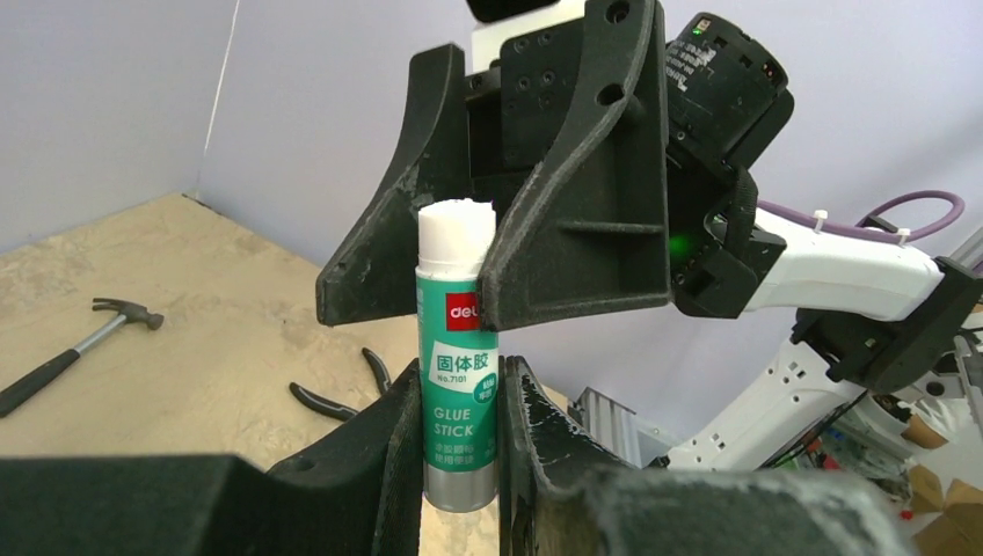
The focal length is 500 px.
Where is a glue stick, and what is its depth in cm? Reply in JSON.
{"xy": [459, 348], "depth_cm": 11.4}
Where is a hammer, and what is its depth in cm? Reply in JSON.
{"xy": [135, 313], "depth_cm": 53.9}
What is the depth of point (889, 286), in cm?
36.5
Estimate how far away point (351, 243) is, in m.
0.151
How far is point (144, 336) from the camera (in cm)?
53.6
